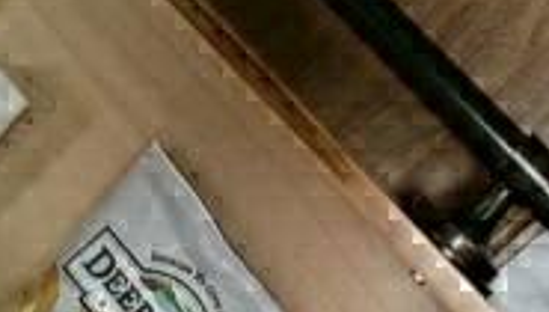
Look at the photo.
I want to know how far the black bar handle at (x=354, y=4) is from the camera. [m] Return JSON.
Answer: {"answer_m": 0.379}
How much distance separates the camera from the point at (x=449, y=78) (m)? Return JSON.
Answer: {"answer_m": 0.372}
what is distance of the point at (x=461, y=257) to the camera
[m] Return JSON.
Answer: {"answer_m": 0.354}
What's the z-distance of the point at (x=393, y=224) from the camera (m)? Return JSON.
Answer: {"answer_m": 0.349}
Which has the larger distance to the camera, the point at (x=411, y=81) or the point at (x=431, y=138)? Return JSON.
Answer: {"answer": "point at (x=431, y=138)"}
Tell me the distance from the viewpoint to the point at (x=413, y=274). [m] Return JSON.
Answer: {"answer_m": 0.429}
Camera-to-point at (x=215, y=170) range (m)? Return JSON.
Answer: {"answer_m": 0.446}
